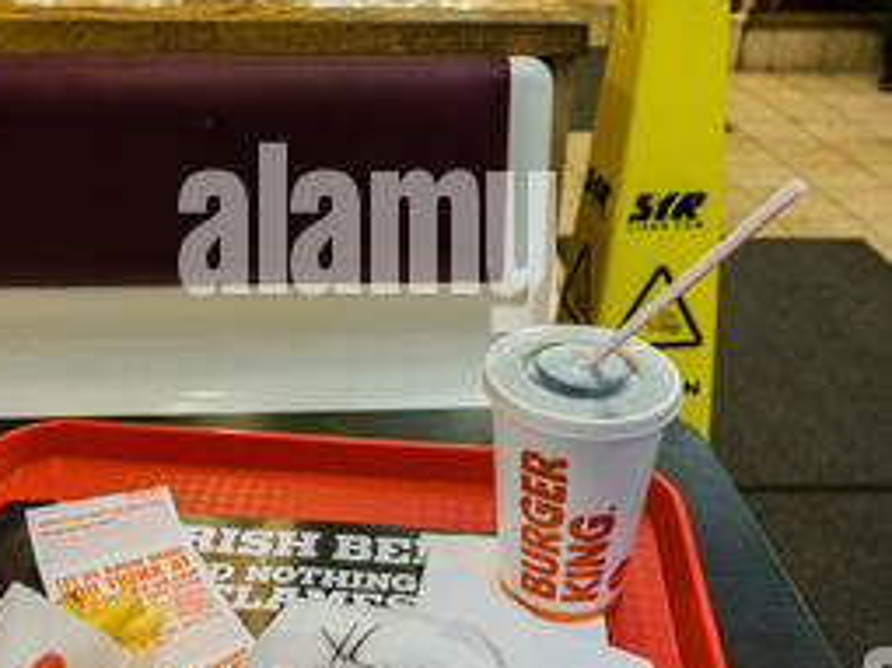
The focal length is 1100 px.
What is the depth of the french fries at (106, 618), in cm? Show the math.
Edges: (62, 595), (159, 638)
Actual span ≈ 7.3 cm
Span in pixels = √((159 − 62)² + (638 − 595)²) = 106 px
Depth = focal length × actual span / span in pixels = 1100 × 7.3 / 106 = 75.8 cm
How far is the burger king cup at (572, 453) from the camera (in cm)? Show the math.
Edges: (568, 324), (592, 618)
Actual span ≈ 22.2 cm
Span in pixels = √((592 − 568)² + (618 − 324)²) = 295 px
Depth = focal length × actual span / span in pixels = 1100 × 22.2 / 295 = 82.8 cm
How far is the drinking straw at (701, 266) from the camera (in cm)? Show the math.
Edges: (587, 366), (804, 181)
Actual span ≈ 21.4 cm
Span in pixels = √((804 − 587)² + (366 − 181)²) = 285 px
Depth = focal length × actual span / span in pixels = 1100 × 21.4 / 285 = 82.6 cm
